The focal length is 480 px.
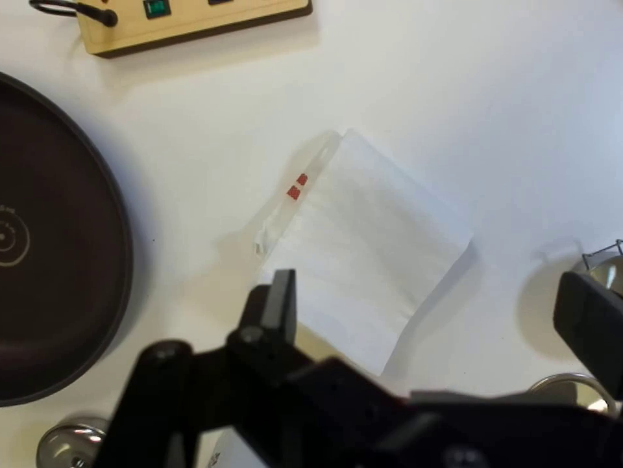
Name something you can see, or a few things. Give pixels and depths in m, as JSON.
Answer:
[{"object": "white towel", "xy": [373, 240], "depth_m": 0.428}, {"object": "dark pan", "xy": [15, 311], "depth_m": 0.502}]

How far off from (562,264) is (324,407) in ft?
1.396

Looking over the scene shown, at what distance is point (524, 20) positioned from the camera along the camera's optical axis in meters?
0.406

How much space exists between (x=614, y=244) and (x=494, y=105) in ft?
0.565

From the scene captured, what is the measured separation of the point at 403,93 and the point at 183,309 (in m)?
0.301

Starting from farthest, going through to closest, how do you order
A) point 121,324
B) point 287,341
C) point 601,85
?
point 121,324, point 601,85, point 287,341

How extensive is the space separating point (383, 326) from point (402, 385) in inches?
3.47

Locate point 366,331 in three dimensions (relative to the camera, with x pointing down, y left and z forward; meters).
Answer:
(0.089, -0.051, 0.434)

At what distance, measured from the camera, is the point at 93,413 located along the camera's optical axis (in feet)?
1.720

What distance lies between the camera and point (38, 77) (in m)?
0.459

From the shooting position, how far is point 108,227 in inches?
18.54

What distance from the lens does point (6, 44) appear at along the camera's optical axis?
1.494ft

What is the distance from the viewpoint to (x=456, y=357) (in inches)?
18.45

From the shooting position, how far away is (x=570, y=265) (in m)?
0.440

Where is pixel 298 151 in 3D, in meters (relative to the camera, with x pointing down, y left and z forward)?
(-0.077, 0.012, 0.447)

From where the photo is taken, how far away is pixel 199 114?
1.476 ft

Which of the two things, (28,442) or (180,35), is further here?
(28,442)

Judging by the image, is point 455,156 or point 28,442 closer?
point 455,156
